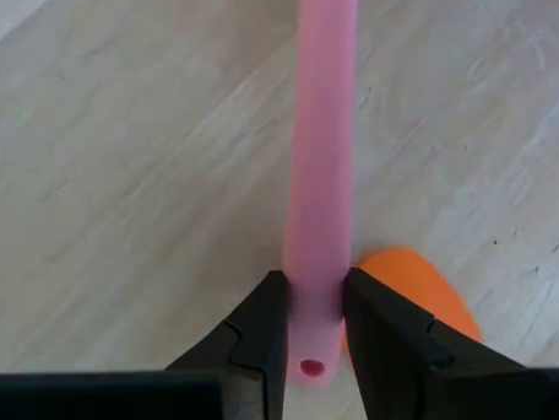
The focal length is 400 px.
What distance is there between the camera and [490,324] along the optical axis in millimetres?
141

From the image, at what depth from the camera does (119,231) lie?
10.6 centimetres

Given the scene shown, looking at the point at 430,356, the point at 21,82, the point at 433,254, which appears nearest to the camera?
the point at 430,356

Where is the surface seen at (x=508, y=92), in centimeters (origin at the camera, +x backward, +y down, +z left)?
(-14.0, -4.1, -8.0)

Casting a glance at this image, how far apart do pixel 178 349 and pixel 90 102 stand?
0.232 feet

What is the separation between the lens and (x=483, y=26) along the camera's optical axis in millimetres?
136

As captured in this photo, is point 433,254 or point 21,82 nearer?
point 21,82

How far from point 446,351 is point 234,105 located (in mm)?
83

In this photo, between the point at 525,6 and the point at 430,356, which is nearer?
the point at 430,356

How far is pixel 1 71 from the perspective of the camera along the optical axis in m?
0.097

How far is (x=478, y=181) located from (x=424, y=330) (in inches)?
3.41

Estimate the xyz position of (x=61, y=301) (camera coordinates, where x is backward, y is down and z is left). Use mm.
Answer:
(-102, 24, 57)

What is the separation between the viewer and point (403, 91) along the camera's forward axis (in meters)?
0.128

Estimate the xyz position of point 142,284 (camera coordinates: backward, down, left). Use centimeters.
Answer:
(-10.8, 2.0, 3.7)

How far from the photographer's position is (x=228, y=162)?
11.3 centimetres

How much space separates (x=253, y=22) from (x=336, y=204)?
2.29 inches

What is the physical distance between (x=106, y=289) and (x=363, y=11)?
111 mm

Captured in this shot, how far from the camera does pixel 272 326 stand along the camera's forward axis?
0.072 meters

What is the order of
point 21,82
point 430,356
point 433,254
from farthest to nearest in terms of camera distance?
point 433,254, point 21,82, point 430,356

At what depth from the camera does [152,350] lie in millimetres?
109

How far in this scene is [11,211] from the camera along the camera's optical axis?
0.098m

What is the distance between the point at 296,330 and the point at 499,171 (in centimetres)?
9.4
